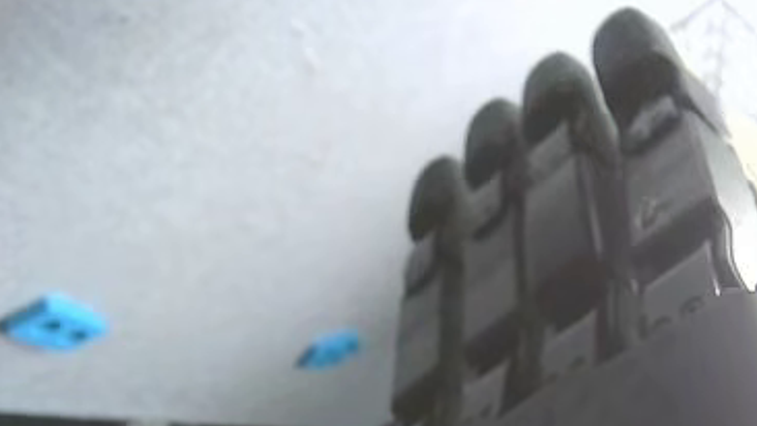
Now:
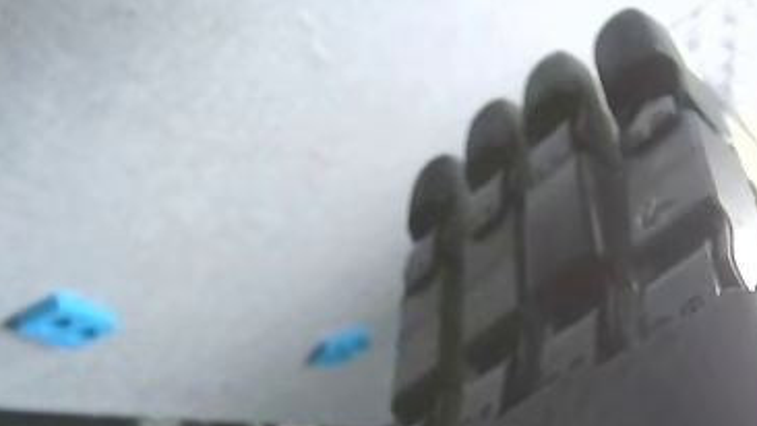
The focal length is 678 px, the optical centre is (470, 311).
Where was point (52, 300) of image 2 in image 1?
[42, 303]
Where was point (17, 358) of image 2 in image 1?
[6, 361]
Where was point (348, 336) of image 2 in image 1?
[339, 339]
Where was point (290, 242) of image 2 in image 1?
[281, 246]
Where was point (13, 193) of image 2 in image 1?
[5, 196]
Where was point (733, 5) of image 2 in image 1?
[719, 14]
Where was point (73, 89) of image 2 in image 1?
[66, 95]
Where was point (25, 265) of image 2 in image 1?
[16, 268]
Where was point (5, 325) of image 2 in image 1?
out of view
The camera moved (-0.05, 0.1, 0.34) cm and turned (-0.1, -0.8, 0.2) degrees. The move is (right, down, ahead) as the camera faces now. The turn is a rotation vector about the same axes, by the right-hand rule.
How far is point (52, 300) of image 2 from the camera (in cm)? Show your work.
Match in image 1: (42, 303)
Lens distortion: small
Without the rotation = (42, 303) rotated by (0.1, 0.8, -0.2) degrees = (55, 303)
Parallax in x = 55 - 52 = 3 px, too small to triangulate
Depth by eye ≈ 30.9 cm
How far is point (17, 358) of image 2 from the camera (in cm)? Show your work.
Match in image 1: (6, 361)
Lens distortion: small
Without the rotation = (6, 361) rotated by (0.1, 0.8, -0.2) degrees = (20, 361)
Parallax in x = 20 - 17 = 3 px, too small to triangulate
Depth by eye ≈ 34.1 cm
